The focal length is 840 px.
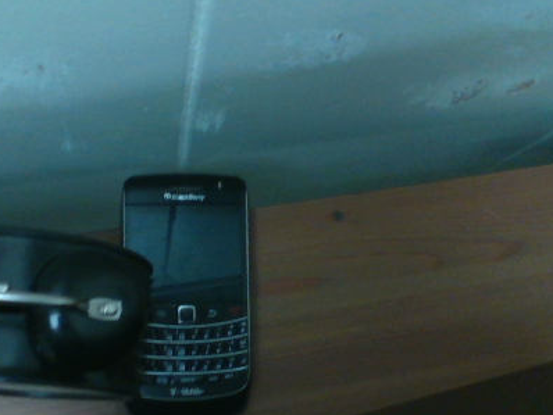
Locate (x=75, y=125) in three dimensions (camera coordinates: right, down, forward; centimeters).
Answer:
(-8.0, -3.3, 33.2)

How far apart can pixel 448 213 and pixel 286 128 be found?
0.09 meters

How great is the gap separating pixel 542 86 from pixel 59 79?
0.771 ft

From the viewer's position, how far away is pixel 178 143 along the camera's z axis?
381 mm

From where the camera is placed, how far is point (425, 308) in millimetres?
416

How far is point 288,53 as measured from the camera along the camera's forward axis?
0.30 m

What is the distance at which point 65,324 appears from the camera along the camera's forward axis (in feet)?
0.89

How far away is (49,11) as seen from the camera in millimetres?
233

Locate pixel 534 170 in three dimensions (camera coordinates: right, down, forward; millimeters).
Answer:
(128, -18, 436)

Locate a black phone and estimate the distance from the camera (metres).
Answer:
[188, 294], 0.384 metres

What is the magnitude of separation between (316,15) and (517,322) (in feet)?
0.71

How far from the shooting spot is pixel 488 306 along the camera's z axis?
0.42 metres

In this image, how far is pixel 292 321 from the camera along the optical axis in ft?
1.33

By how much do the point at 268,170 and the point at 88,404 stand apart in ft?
0.53

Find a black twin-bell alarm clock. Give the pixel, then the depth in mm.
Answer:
(6, 310), 278 mm

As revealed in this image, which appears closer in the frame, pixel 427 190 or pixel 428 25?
pixel 428 25

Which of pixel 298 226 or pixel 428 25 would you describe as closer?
pixel 428 25

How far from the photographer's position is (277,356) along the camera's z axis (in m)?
0.40

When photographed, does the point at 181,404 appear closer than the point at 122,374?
No
